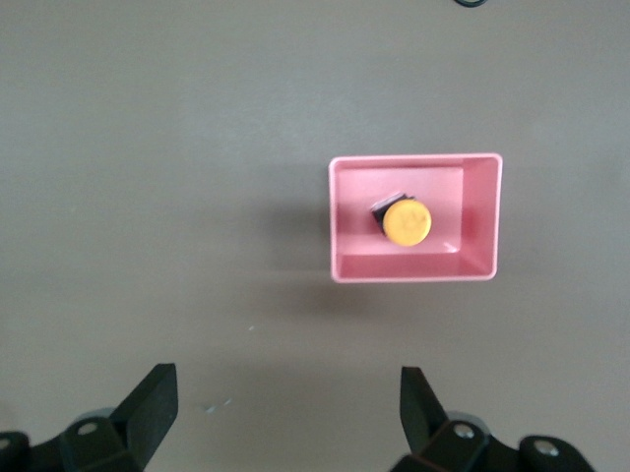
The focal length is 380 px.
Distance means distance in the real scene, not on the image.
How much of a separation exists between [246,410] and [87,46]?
0.423 m

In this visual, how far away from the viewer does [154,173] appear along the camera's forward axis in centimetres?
39.5

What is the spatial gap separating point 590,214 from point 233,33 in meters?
0.405

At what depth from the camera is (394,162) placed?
346 millimetres

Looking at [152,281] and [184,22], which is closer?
[184,22]

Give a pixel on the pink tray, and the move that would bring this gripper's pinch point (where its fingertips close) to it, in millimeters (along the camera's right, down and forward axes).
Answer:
(480,217), offset (163, -78, 190)

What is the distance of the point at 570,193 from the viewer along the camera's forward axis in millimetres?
387

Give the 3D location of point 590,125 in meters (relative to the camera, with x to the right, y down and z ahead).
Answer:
(0.271, -0.112, 0.375)

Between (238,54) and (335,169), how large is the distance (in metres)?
0.157

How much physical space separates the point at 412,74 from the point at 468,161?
10.5 centimetres

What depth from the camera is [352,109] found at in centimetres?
37.9

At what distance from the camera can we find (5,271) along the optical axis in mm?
418

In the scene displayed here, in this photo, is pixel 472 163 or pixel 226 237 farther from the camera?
pixel 226 237

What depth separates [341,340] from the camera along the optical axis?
0.422 metres

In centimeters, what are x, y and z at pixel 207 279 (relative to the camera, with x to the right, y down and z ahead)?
(-12.0, 4.6, 41.4)

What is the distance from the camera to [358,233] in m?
0.399

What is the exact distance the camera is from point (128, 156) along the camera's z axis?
39.3 centimetres

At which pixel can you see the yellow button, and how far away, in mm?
[408,221], 315 mm

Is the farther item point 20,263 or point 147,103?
point 20,263
